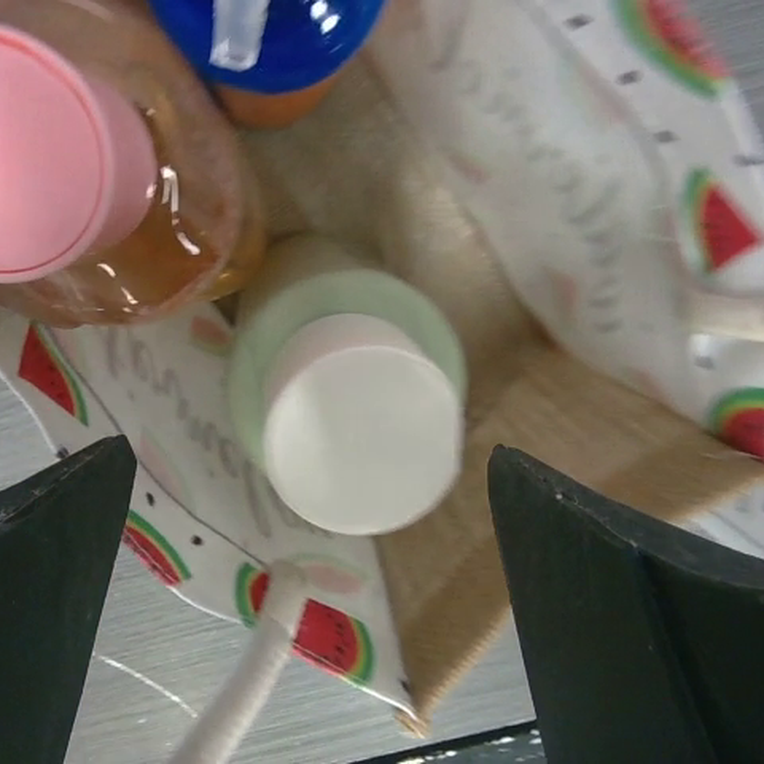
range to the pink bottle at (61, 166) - 3.0 inches
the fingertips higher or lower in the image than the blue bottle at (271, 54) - lower
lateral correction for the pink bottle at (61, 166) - left
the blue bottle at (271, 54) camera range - 5.2 inches
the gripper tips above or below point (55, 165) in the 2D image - below
